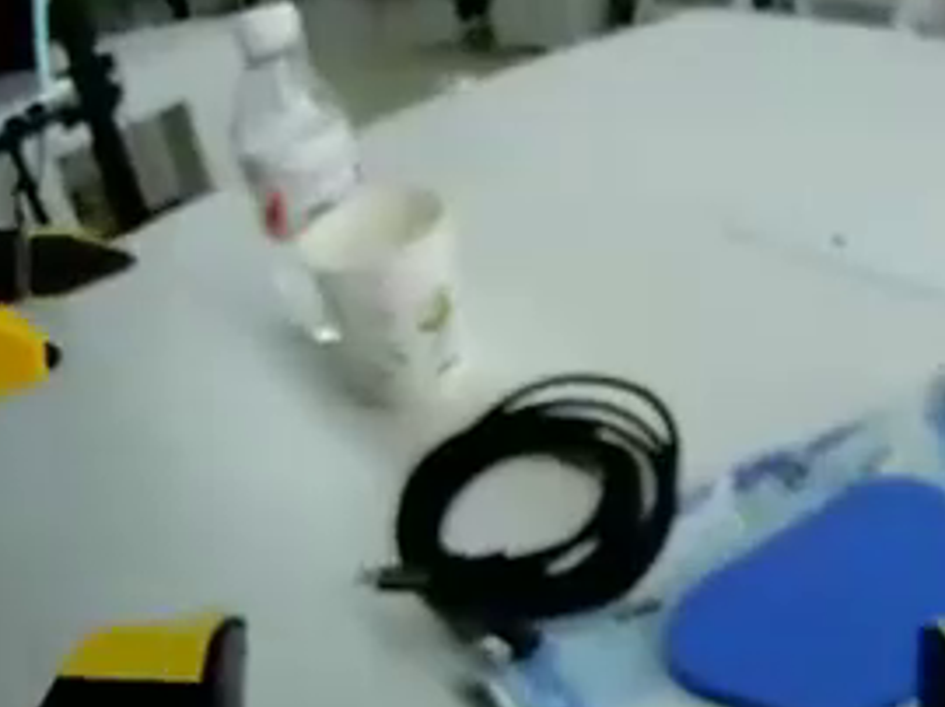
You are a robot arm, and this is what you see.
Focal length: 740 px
The longest visible dimension of the paper cup is 3.9 in.
Side to side, the width of the paper cup is about 2.2 in.
